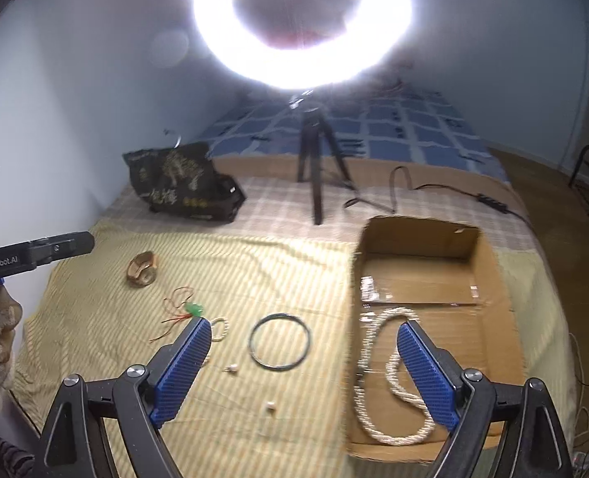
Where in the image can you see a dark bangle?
(280,342)

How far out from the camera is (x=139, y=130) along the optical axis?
604mm

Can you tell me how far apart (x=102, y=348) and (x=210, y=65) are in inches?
40.52

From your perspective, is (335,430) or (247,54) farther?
(247,54)

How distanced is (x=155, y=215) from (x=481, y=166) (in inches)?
31.41

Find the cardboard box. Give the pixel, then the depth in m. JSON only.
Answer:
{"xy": [420, 242], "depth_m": 0.308}

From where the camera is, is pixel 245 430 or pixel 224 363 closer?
pixel 245 430

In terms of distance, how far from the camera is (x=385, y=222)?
30.1cm

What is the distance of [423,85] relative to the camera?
118.4 centimetres

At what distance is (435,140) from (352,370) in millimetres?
704

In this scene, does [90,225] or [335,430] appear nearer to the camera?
[335,430]

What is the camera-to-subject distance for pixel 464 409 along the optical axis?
0.050 meters

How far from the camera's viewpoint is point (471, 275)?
0.915 feet

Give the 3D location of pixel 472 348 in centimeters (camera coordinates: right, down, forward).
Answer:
(20.4, 12.4, 22.0)

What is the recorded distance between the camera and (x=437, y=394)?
2.55 inches

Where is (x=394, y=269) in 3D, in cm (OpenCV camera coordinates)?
(13.0, 3.9, 31.0)

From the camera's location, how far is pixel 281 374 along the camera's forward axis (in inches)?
9.56

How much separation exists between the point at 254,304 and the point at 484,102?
174.6cm

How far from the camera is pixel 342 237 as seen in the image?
0.373 metres

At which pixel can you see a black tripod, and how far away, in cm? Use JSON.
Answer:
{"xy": [315, 168], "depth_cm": 38.0}

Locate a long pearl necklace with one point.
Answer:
[387,375]
